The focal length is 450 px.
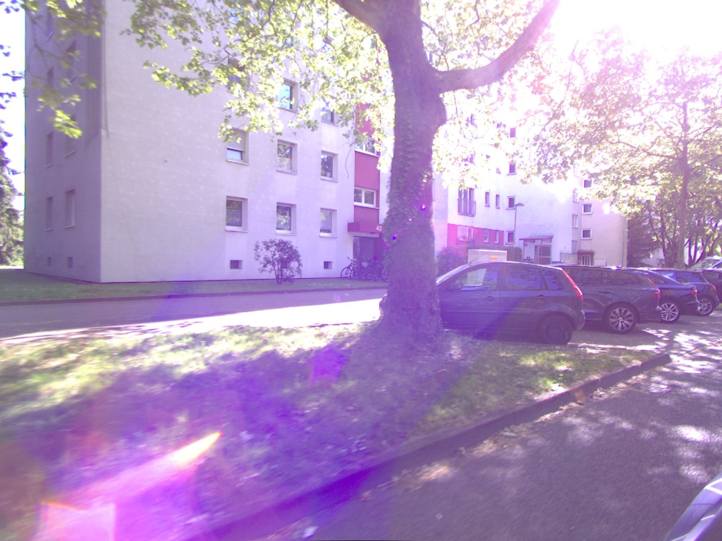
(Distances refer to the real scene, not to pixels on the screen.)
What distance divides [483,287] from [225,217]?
1298 cm

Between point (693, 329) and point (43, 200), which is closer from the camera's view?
point (693, 329)

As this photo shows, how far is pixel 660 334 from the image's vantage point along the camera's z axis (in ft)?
31.5

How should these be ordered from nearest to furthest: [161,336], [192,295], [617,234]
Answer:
[161,336], [192,295], [617,234]

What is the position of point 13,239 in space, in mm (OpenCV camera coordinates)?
(-20683, -1779, 26665)

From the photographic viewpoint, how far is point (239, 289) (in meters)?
13.8

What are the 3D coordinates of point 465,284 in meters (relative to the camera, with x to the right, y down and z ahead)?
(1.91, 0.25, 8.26)

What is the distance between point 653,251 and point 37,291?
60084mm

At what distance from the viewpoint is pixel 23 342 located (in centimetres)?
629

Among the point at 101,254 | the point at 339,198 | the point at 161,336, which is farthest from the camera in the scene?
the point at 339,198

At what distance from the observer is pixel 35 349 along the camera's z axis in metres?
5.66

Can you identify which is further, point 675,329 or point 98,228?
point 98,228

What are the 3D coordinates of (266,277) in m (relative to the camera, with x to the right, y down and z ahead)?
(-4.16, 0.29, 19.78)

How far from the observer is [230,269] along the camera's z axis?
1852 centimetres

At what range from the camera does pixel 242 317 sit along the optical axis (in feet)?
30.2

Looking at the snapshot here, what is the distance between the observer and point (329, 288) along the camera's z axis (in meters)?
16.0

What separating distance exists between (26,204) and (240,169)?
1324 centimetres

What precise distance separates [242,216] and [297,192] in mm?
3036

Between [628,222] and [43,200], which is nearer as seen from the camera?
[43,200]

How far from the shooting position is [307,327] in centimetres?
853

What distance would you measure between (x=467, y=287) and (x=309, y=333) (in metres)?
3.02

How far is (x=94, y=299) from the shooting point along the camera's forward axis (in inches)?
418

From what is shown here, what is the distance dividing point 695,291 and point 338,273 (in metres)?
14.9
